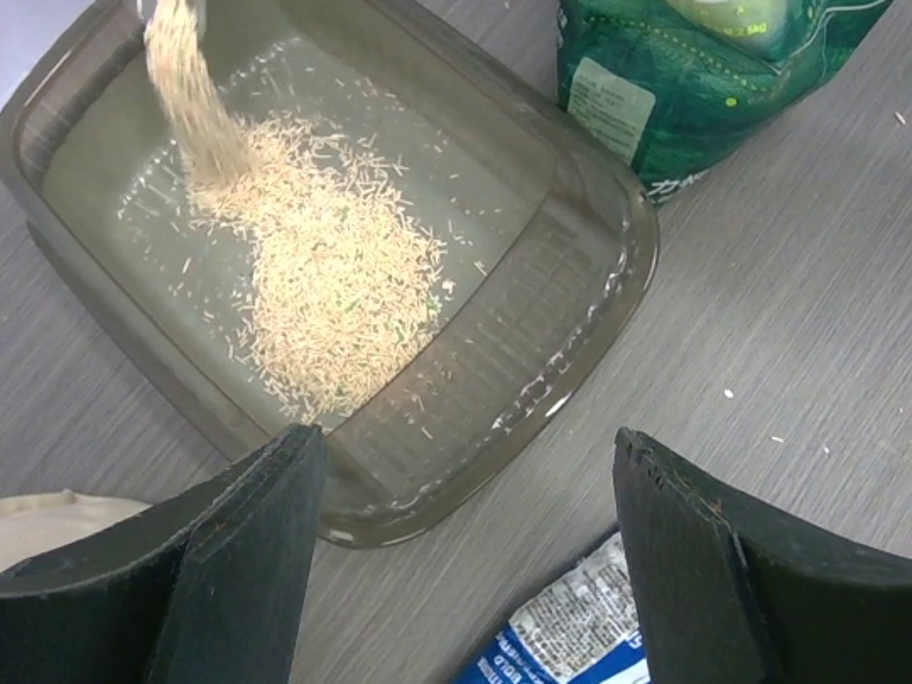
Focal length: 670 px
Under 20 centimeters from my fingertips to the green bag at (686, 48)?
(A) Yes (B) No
B
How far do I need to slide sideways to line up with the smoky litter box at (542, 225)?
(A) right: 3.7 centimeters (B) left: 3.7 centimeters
A
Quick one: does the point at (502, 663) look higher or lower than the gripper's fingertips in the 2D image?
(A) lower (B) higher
A
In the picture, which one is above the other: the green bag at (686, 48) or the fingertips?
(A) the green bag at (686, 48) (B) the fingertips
A
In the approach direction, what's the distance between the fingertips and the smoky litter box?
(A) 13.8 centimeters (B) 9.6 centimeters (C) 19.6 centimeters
C
